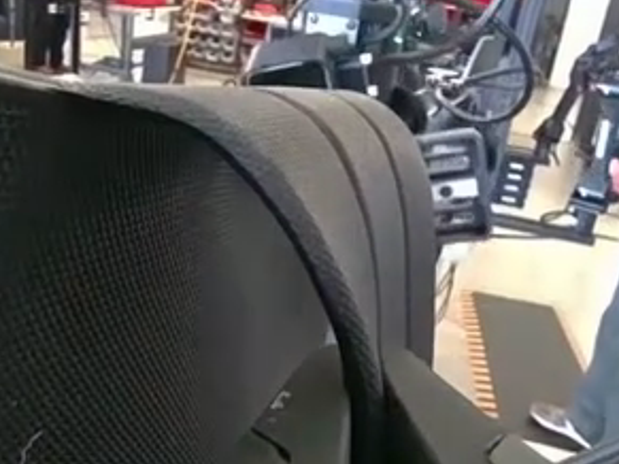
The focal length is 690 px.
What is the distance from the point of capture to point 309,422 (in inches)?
2.96

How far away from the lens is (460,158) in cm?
40.3

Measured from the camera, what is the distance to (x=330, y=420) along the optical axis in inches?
2.99

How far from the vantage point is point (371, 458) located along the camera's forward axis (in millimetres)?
88

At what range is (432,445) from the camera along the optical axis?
70mm

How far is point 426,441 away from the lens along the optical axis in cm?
7.1

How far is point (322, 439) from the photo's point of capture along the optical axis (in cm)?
7.1

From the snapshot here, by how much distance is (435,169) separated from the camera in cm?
40.7
